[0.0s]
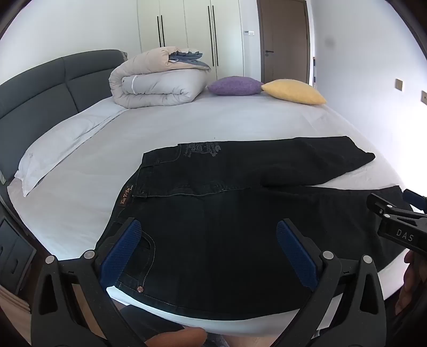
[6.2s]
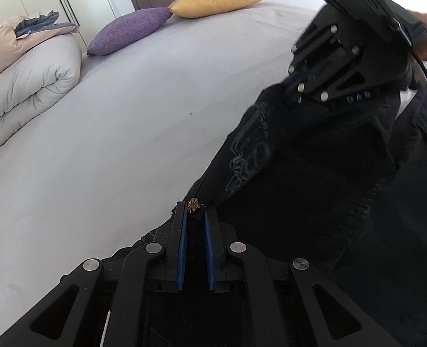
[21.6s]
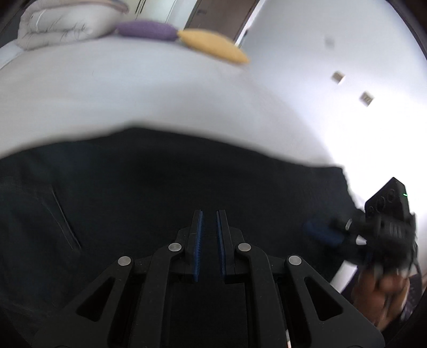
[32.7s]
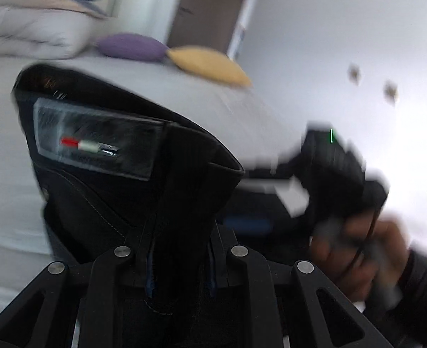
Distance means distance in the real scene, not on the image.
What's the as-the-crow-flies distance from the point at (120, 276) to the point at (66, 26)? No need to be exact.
54 in
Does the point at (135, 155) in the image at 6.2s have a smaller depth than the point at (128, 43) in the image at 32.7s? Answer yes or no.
yes
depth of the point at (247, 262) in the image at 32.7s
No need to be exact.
3 in
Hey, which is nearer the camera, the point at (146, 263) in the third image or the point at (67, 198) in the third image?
the point at (146, 263) in the third image
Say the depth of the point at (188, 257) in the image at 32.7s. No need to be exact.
4 in
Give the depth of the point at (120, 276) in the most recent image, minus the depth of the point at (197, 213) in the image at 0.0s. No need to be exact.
-13 in
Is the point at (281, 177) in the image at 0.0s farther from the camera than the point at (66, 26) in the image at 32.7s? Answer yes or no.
no
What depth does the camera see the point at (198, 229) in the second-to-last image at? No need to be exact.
4 in
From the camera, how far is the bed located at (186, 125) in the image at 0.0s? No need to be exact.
33 in
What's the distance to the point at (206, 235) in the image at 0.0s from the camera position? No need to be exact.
14 in
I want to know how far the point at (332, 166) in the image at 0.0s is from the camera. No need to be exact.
19 in
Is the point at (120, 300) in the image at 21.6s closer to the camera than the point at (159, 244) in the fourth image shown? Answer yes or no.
yes
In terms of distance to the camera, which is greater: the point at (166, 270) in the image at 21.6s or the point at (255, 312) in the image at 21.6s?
the point at (166, 270) in the image at 21.6s
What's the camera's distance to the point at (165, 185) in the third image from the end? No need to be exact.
11 in
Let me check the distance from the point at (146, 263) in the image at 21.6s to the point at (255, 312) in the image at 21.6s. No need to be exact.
2 in
